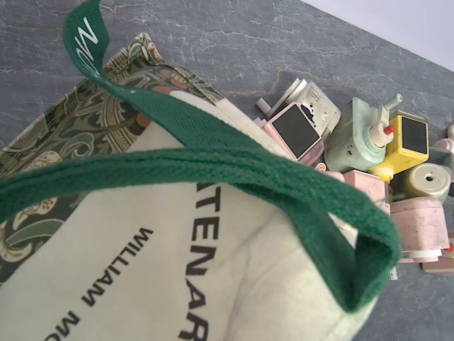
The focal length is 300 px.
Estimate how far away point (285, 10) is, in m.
0.455
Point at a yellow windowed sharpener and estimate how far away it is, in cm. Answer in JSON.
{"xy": [408, 145], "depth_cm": 36.6}
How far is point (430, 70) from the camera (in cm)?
58.4
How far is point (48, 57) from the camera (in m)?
0.310
